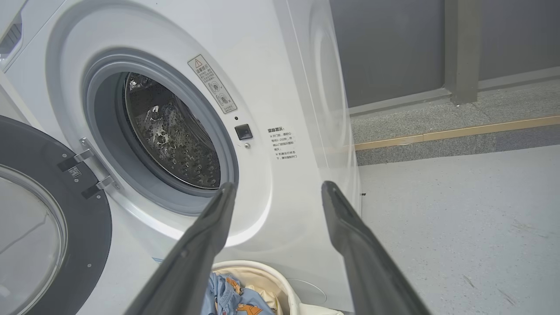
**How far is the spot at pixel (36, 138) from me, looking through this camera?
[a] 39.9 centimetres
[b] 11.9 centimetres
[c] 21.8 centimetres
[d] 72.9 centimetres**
[a] 39.9 centimetres

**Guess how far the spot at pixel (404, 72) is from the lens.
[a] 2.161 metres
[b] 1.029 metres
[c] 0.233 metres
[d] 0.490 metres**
[b] 1.029 metres

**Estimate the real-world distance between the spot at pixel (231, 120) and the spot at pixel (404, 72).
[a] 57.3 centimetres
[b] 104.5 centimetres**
[b] 104.5 centimetres

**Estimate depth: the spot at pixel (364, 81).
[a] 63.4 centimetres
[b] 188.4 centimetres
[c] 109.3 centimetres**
[c] 109.3 centimetres

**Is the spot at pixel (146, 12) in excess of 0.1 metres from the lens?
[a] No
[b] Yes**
[b] Yes

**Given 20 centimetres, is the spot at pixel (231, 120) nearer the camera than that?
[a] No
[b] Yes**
[a] No

